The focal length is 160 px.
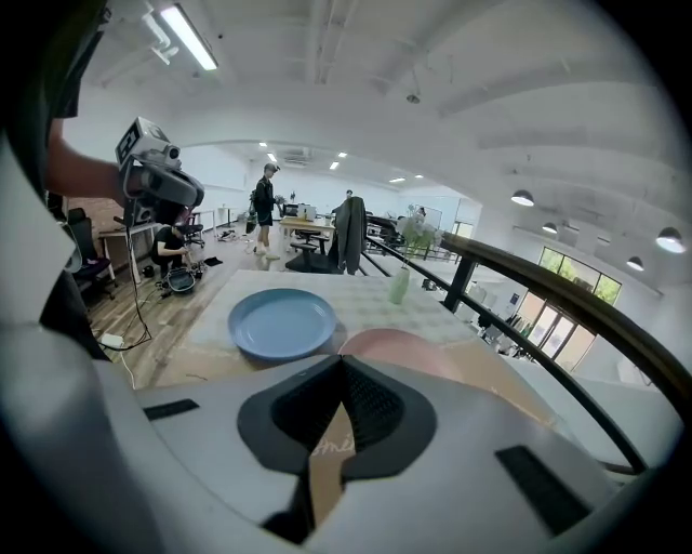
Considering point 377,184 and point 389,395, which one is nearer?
point 389,395

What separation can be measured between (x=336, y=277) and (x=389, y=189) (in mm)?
5228

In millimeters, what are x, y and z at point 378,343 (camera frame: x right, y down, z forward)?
(84, 161, 371)

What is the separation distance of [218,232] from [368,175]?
4.922m

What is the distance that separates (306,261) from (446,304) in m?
1.196

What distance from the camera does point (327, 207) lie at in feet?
16.766

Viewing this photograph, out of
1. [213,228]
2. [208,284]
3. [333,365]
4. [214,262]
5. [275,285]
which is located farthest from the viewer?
[213,228]

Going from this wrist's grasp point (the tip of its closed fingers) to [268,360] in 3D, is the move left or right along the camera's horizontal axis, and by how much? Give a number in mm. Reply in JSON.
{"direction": "left", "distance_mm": 138}

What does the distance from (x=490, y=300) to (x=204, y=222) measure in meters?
8.859

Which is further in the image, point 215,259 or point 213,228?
point 213,228

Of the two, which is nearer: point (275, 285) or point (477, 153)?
point (275, 285)

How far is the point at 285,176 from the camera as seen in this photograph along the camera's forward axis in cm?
479.9

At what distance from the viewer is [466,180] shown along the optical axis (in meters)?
3.356

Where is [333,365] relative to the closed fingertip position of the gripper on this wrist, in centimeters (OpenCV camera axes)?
(0.0, 0.4, -0.9)

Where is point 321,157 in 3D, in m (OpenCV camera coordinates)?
(-0.696, -3.742, 4.474)

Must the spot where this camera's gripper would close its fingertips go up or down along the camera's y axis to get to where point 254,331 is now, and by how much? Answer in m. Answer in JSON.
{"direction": "down", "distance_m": 0.073}

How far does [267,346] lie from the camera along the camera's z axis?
308mm

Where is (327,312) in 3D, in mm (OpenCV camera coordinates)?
(-44, 93, 420)

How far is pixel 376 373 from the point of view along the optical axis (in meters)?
0.086

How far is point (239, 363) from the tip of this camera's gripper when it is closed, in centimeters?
26.8

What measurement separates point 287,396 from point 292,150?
20.091ft

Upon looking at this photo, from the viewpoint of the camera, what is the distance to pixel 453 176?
3339mm

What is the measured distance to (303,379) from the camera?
7.7 centimetres

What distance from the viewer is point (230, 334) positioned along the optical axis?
10.90 inches

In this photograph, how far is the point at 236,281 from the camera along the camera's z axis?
1.731 ft

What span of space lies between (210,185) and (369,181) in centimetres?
482.3

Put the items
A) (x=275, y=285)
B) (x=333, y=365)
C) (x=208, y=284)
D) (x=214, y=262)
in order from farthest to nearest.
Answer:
(x=214, y=262), (x=208, y=284), (x=275, y=285), (x=333, y=365)
